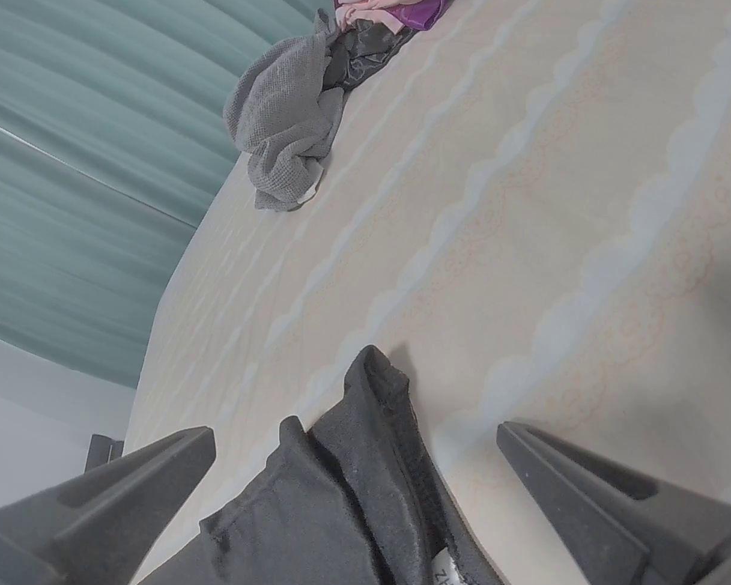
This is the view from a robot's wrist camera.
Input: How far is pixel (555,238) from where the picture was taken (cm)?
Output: 10.8
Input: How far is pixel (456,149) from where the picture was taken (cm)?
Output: 16.7
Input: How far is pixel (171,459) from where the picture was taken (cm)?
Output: 6.6
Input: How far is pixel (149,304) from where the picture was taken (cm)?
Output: 175.9
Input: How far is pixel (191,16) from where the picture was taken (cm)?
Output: 91.2
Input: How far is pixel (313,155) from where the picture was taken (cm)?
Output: 31.9
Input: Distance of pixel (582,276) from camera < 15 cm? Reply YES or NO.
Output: YES
